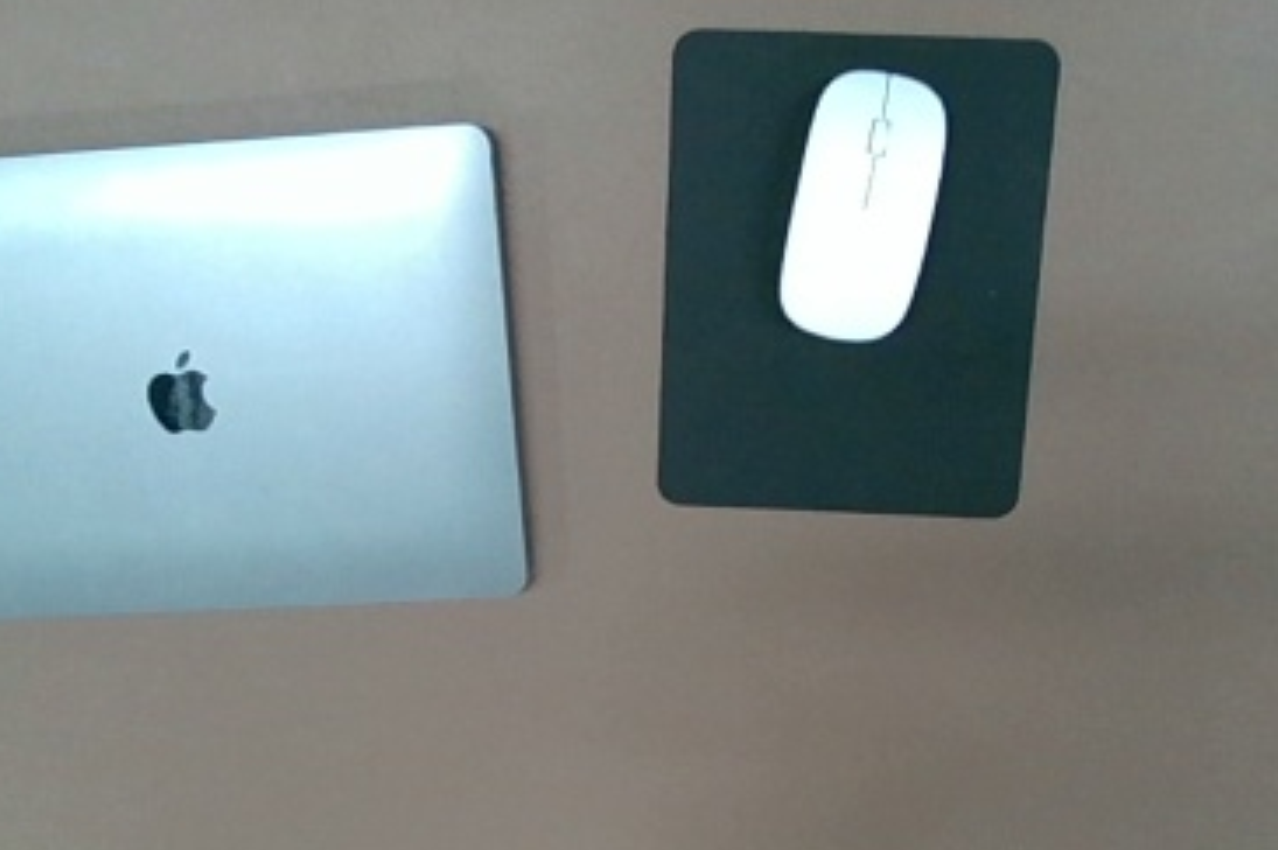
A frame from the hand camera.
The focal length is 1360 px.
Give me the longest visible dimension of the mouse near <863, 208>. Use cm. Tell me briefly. Roughly 11.3 cm.
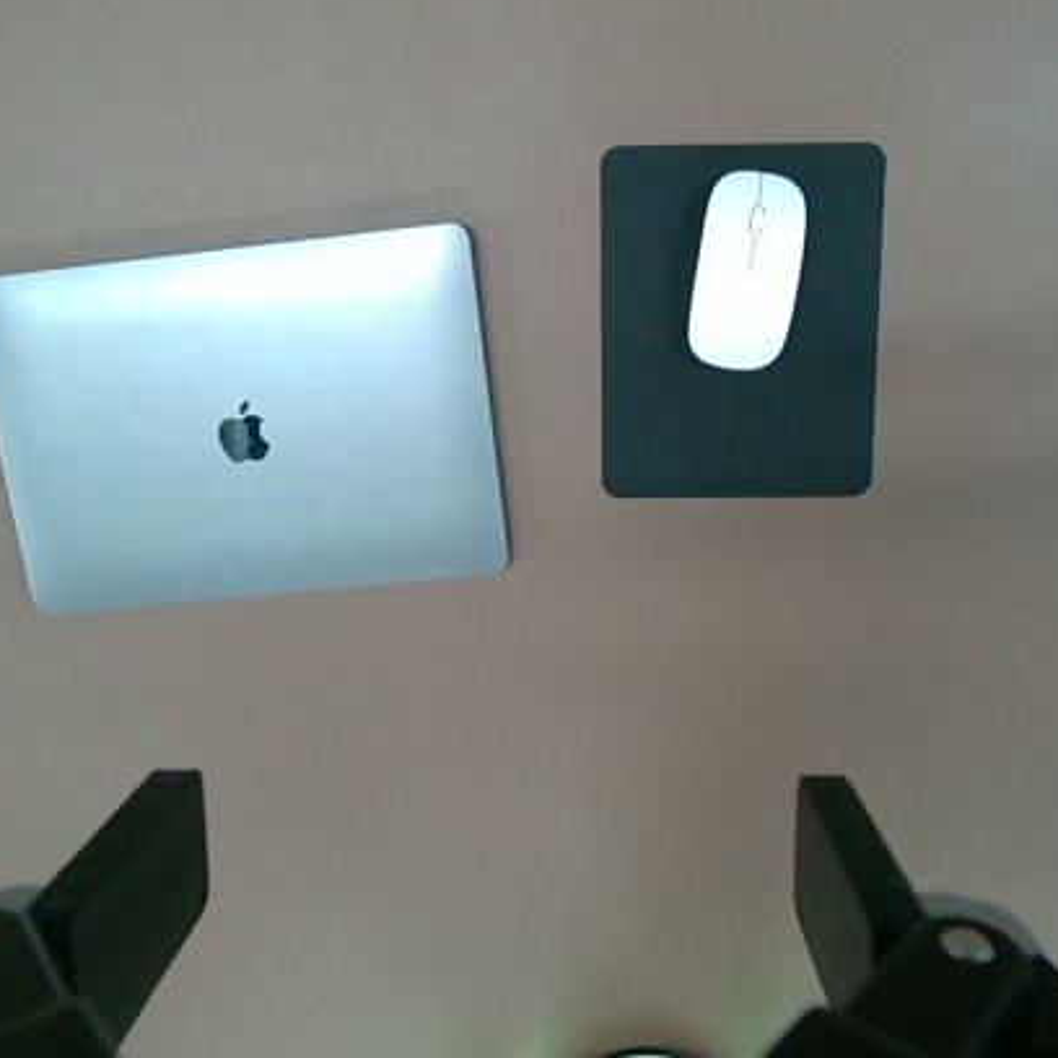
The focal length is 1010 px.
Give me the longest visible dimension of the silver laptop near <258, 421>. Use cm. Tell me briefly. Roughly 30.4 cm.
